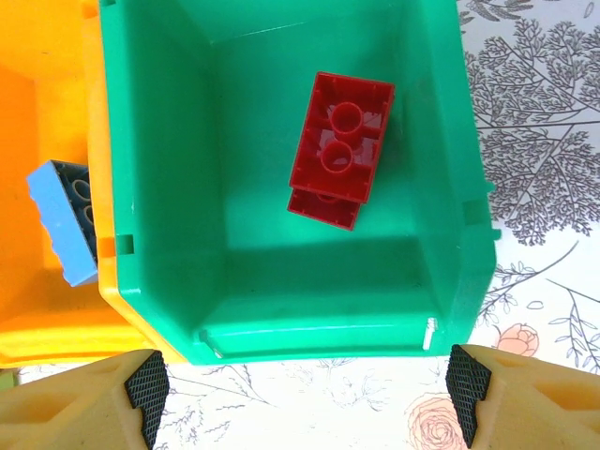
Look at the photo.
**Give the depth of the blue brick at (60, 220) relative to the camera.
Options: 11 inches | 7 inches**
7 inches

**What is the depth value of the green bin at (169, 187)? I need it in inches. Round it.**
6 inches

**For this image, is the upturned red brick at (338, 141) less than 4 inches away from the camera?
Options: Yes | No**
No

**Estimate depth: the surface at (275, 269).
Options: 8 inches | 14 inches**
8 inches

